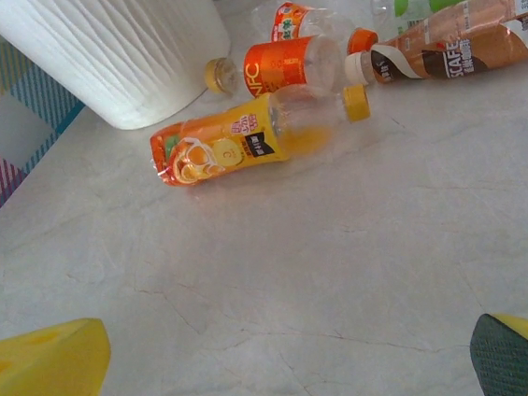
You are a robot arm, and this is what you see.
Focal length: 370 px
Work out how far the gripper fingertips are from the small red-orange label at column 293, row 17. Give it in centimeters. Roughly is fine.

37 cm

